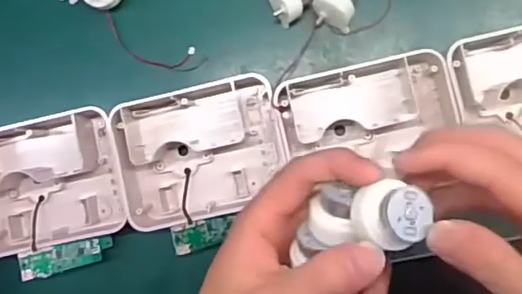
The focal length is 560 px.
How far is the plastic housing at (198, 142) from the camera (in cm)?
43.4
